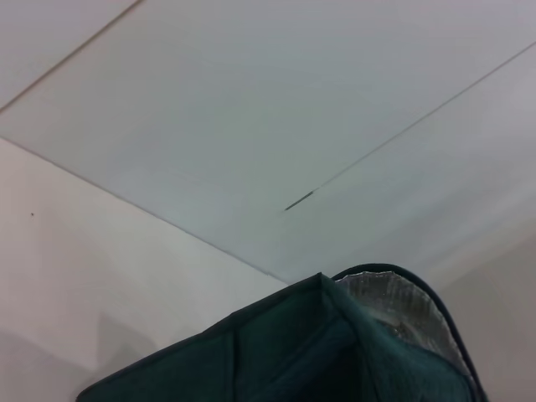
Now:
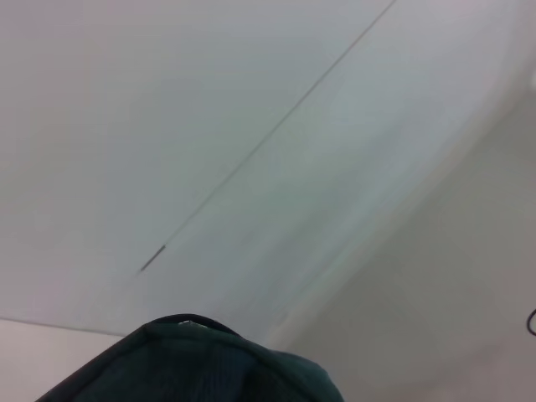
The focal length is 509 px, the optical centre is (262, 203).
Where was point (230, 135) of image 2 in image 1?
[409, 95]
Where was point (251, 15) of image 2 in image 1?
out of view
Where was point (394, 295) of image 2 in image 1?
[514, 301]
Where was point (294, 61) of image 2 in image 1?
[498, 30]
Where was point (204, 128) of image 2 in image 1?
[388, 84]
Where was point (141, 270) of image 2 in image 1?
[287, 209]
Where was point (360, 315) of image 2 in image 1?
[471, 312]
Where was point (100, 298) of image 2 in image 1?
[247, 226]
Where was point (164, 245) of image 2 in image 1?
[313, 192]
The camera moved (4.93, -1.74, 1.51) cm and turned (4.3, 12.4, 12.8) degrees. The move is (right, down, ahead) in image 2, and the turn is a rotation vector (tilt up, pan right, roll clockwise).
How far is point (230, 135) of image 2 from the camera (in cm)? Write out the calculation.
Same point in image 1: (409, 95)
Lens distortion: small
Corrected for the turn = (409, 95) rotated by (-4.3, -12.4, -12.8) degrees = (273, 121)
Disparity in x = 273 − 230 = 43 px
Pixels from centre = 273 − 262 = 11 px
Depth = (focal length × move right − pixels from centre × move ahead) ÷ disparity = (509 × 4.93 − 11 × 1.51) ÷ 43 = (2509.37 − 16.61) ÷ 43 = 2492.76 ÷ 43 = 58.0 cm
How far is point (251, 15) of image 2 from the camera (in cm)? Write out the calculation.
Same point in image 1: out of view, so can't triangulate
Estimated depth ≈ 48.4 cm
